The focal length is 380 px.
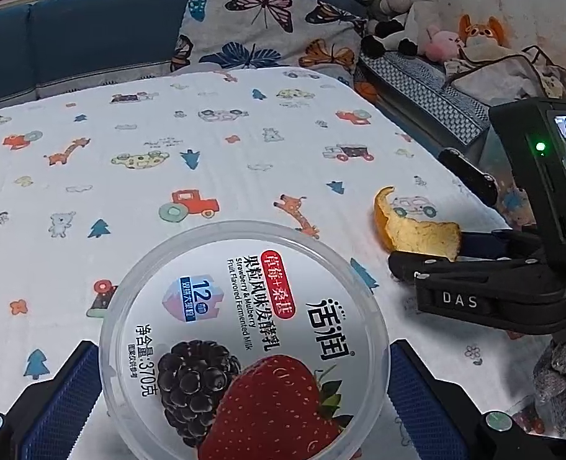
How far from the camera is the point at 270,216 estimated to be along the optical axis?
285 mm

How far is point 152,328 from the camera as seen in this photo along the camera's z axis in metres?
0.105

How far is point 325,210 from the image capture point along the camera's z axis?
0.990 feet

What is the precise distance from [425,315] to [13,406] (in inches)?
9.21

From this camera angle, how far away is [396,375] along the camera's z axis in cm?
10.6

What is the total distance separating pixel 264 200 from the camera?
29.9cm

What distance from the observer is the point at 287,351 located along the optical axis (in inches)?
4.22

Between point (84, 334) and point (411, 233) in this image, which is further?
point (411, 233)

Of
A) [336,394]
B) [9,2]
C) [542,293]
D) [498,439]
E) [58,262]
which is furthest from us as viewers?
[9,2]

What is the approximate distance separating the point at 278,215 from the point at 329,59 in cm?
100.4

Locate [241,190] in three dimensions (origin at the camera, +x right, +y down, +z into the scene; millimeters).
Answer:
(-33, -32, 304)

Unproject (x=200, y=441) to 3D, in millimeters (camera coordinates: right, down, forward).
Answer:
(-21, 56, 88)

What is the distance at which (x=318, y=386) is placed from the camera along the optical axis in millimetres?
102

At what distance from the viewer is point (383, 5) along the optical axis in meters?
1.169

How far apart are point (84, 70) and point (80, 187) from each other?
3.011 feet

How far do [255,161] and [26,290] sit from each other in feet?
0.711
